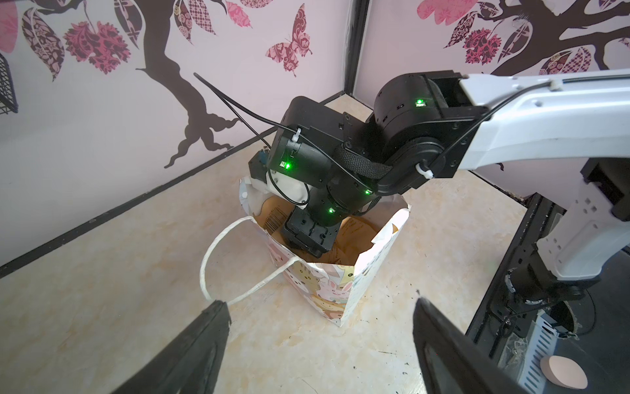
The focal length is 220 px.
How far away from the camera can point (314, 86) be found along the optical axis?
83.8cm

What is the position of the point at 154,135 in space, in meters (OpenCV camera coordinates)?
(-0.399, -0.143, 0.548)

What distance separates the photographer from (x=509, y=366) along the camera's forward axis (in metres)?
0.408

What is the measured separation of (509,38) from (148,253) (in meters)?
0.967

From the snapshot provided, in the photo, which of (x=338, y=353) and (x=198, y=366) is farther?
(x=338, y=353)

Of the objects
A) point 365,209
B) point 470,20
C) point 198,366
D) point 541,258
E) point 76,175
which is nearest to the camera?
point 198,366

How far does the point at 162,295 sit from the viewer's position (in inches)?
17.92

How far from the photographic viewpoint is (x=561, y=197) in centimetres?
60.2

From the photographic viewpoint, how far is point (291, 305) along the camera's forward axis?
0.456 meters

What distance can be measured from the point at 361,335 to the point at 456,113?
0.412 m

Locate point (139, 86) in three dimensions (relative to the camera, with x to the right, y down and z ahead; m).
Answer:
(-0.379, -0.223, 0.473)

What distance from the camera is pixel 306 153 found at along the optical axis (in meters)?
0.199

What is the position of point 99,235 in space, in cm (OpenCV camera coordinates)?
(-49.7, 8.2, 51.9)

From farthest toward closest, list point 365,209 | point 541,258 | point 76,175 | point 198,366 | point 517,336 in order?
point 76,175
point 517,336
point 541,258
point 365,209
point 198,366

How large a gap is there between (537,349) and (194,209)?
30.68 inches

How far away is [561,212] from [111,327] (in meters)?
1.090

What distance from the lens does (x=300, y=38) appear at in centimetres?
67.8

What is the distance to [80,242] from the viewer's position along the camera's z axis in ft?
1.669

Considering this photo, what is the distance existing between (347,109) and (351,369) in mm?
750

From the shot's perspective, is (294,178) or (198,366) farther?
(294,178)

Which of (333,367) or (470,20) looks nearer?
(333,367)

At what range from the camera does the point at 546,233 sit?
56.5cm
